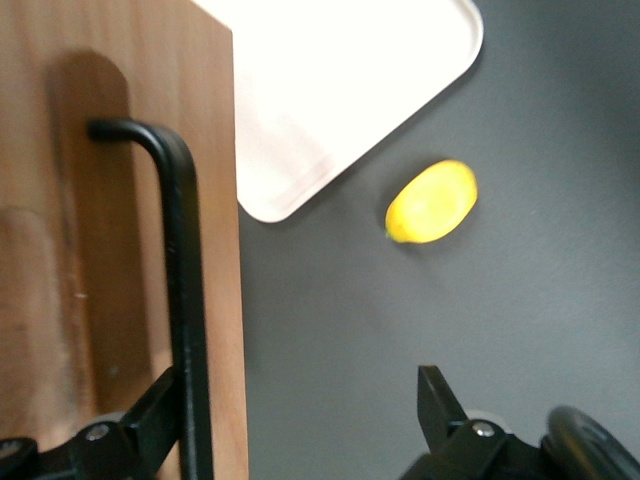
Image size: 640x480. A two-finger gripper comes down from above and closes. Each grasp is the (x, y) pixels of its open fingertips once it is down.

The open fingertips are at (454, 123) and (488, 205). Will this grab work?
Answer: No

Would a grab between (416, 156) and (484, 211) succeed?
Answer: Yes

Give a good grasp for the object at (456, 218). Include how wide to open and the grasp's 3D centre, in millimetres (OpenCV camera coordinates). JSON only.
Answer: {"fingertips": [[401, 174], [460, 234]], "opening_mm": 75, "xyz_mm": [95, -32, 345]}

